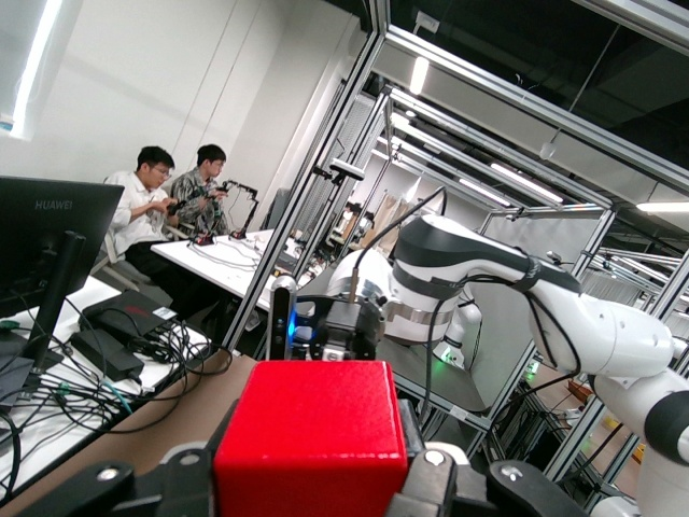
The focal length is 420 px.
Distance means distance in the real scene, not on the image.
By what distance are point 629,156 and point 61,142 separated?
3045mm

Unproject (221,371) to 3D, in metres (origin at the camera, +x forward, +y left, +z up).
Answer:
(1.311, 0.400, -0.341)

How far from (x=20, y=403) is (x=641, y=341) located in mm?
1091

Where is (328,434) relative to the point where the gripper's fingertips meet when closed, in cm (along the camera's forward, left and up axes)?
(-5.3, -0.5, 1.6)

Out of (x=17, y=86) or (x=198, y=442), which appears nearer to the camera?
(x=198, y=442)

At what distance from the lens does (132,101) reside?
3.057m

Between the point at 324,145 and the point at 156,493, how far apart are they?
1235mm

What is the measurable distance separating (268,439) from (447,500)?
4.7 cm

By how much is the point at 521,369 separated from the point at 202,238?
2016mm

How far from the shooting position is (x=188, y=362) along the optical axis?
1265 mm

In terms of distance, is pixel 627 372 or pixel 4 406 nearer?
pixel 627 372

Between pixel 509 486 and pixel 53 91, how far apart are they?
3106 millimetres

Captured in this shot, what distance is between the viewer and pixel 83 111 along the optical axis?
268.2cm

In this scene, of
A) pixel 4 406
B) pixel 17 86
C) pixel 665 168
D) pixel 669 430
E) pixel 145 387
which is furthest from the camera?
pixel 17 86

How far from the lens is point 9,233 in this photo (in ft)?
2.614

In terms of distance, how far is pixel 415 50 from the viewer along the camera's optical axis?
1.250 meters

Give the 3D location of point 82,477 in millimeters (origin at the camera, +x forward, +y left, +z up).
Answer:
(105, 67, -54)

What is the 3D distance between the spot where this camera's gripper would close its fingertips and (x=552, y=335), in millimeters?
544

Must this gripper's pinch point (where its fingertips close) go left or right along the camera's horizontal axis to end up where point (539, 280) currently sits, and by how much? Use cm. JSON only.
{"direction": "right", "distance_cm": 28.4}

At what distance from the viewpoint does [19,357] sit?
89.5 cm

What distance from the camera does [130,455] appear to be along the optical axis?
855mm

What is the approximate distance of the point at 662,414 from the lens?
22.84 inches

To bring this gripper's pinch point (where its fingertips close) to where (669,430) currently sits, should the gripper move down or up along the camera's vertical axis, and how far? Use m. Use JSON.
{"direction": "down", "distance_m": 0.169}

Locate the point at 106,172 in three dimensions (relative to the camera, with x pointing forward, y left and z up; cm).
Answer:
(312.3, 182.7, 67.9)

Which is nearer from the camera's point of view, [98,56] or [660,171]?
[660,171]

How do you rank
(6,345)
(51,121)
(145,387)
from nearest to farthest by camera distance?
(6,345) → (145,387) → (51,121)

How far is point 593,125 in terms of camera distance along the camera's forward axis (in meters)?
1.237
